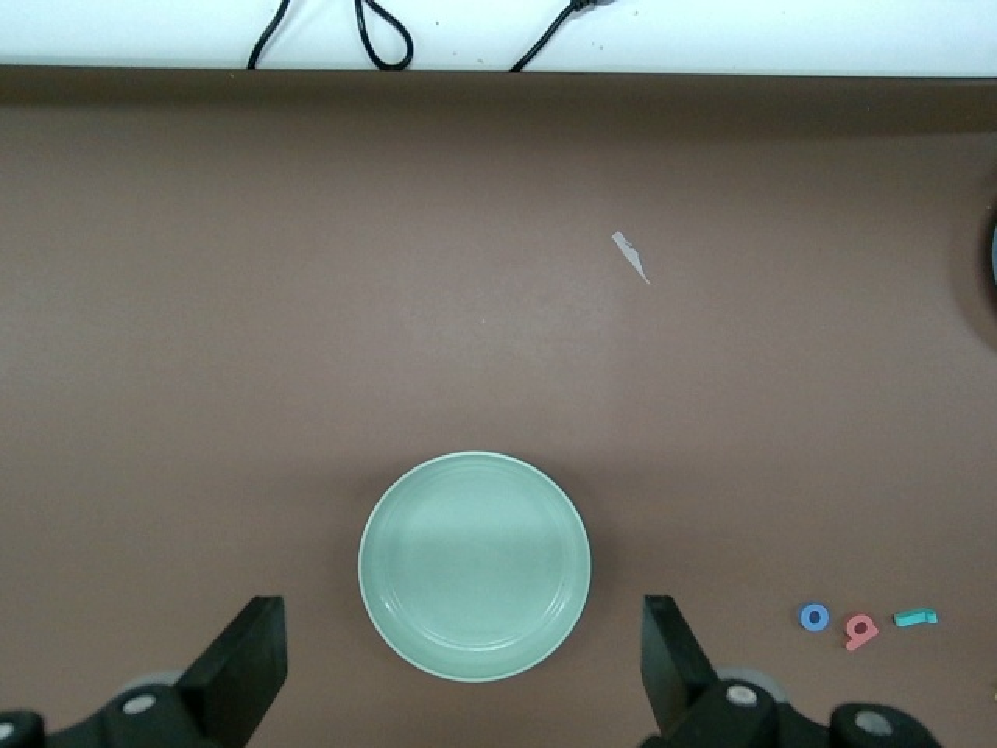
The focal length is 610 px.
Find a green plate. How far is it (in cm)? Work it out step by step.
Pixel: (475, 560)
Opposite edges: (359, 566), (589, 566)
Size in pixels = 589 - 359 = 230 px
Actual size ≈ 19.9 cm
Depth = focal length × actual size / size in pixels = 610 × 19.9 / 230 = 52.8 cm
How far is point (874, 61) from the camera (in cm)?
54.8
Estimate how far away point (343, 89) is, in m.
0.55
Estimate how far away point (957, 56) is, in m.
0.55
